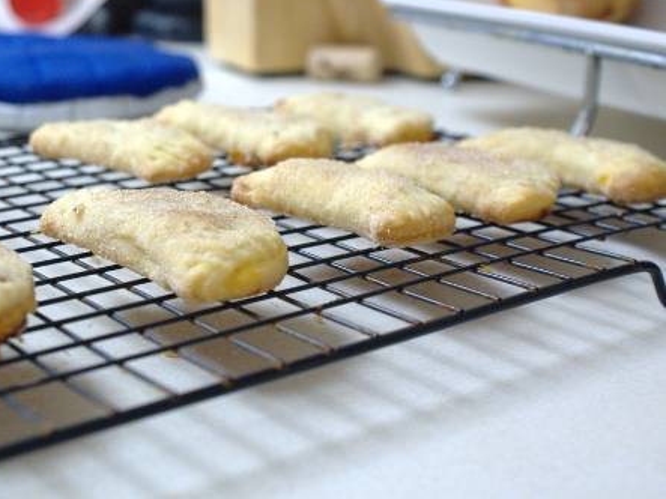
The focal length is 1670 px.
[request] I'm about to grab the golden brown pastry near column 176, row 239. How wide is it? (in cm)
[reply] 3.4 centimetres
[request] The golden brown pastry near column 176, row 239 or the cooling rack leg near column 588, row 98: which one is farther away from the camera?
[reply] the cooling rack leg
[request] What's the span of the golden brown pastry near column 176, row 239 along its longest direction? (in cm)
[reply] 8.6 centimetres
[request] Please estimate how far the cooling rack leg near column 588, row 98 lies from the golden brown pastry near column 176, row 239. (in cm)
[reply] 28.8 centimetres
